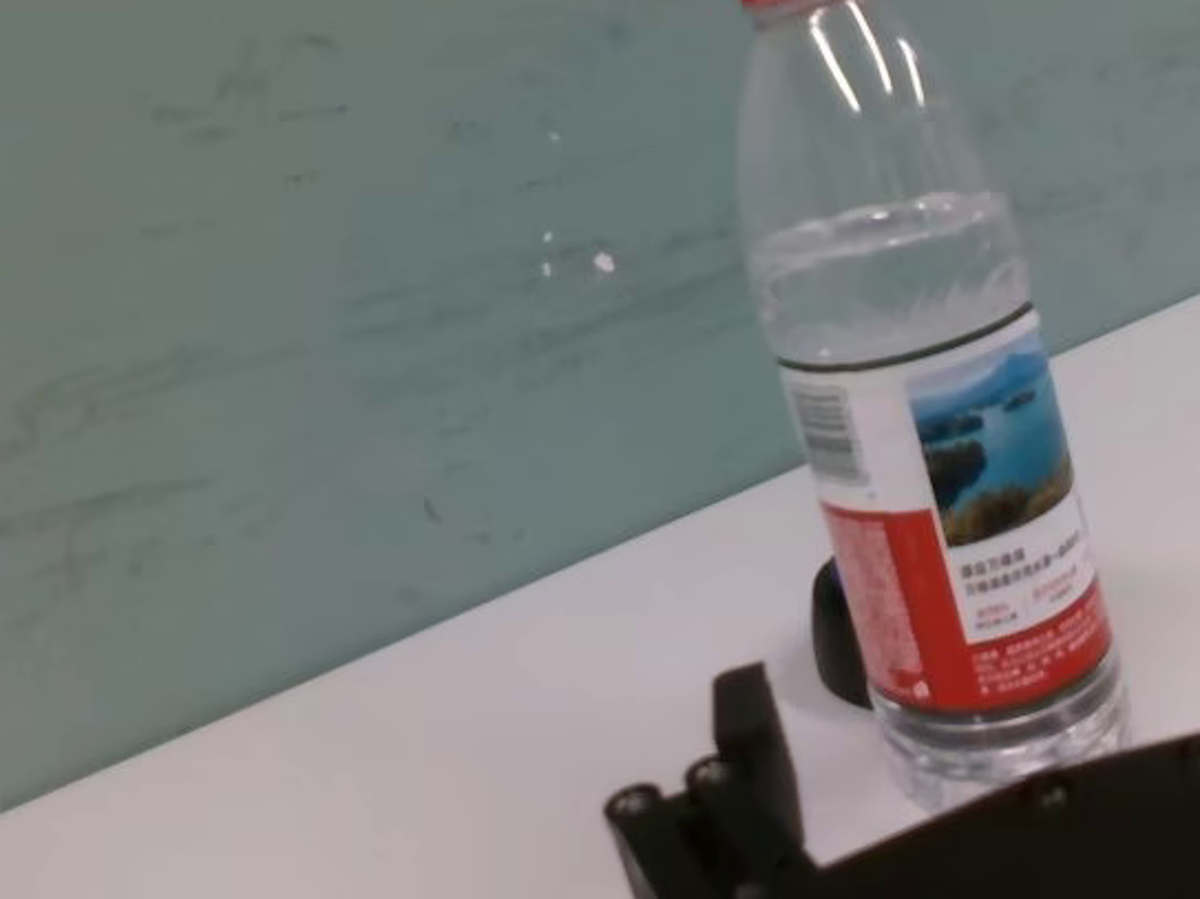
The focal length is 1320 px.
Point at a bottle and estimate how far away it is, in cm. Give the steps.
Pixel: (887, 263)
Opposite edges: (784, 375), (1030, 303)
Apparent span = √((1030 − 784)² + (375 − 303)²) = 256 px
Real span ≈ 5.8 cm
Depth = focal length × real span ÷ apparent span = 1320 × 5.8 ÷ 256 = 29.9 cm
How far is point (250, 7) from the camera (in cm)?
50.6
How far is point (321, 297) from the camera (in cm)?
53.0
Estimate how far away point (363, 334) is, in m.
0.54
